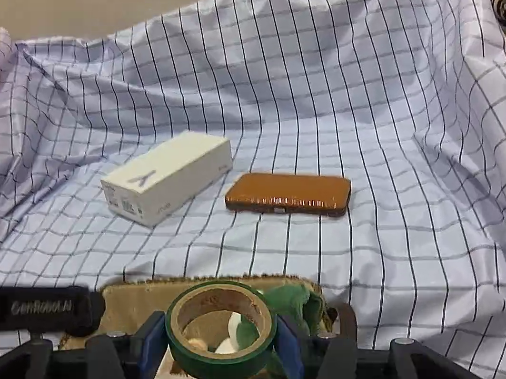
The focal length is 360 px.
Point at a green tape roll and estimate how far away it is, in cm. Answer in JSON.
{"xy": [212, 296], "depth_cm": 15.2}
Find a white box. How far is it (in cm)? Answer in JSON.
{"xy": [153, 184], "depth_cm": 44.1}
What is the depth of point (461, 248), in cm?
31.9
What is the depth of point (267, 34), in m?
0.567
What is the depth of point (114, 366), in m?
0.077
